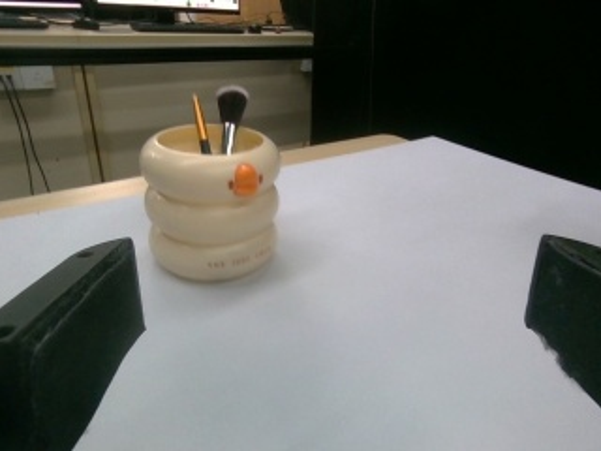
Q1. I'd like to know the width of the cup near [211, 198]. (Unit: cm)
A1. Approx. 9.5 centimetres.

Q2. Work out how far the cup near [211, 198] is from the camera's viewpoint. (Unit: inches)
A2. Approx. 10.6 inches.

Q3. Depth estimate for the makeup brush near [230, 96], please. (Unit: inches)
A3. Approx. 12.6 inches.

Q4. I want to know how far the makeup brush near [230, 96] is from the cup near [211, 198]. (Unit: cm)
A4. Approx. 9.7 centimetres.

